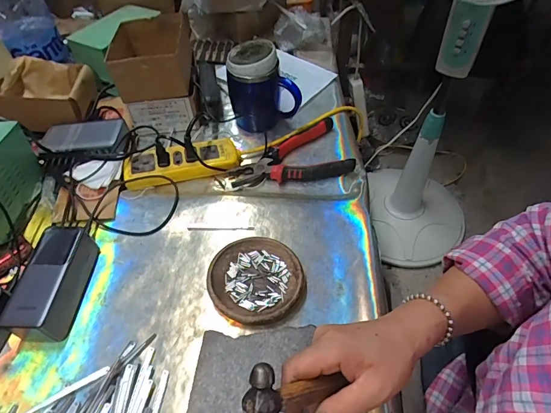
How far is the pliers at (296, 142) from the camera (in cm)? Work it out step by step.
Opposite edges: (230, 183), (332, 129)
True size across the view ≈ 18.9 cm
Size in the image = √((332 - 230)² + (183 - 129)²) = 115 px
Focal length ≈ 370 px
Distance = focal length · true size / size in the image = 370 · 18.9 / 115 = 60.8 cm
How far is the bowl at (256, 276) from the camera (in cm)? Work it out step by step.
Opposite edges: (206, 281), (306, 281)
True size across the view ≈ 12.6 cm
Size in the image = 306 - 206 = 100 px
Distance = focal length · true size / size in the image = 370 · 12.6 / 100 = 46.6 cm
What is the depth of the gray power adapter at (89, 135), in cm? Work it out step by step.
Opposite edges: (40, 141), (126, 133)
True size across the view ≈ 14.2 cm
Size in the image = √((126 - 40)² + (141 - 133)²) = 86 px
Distance = focal length · true size / size in the image = 370 · 14.2 / 86 = 61.1 cm
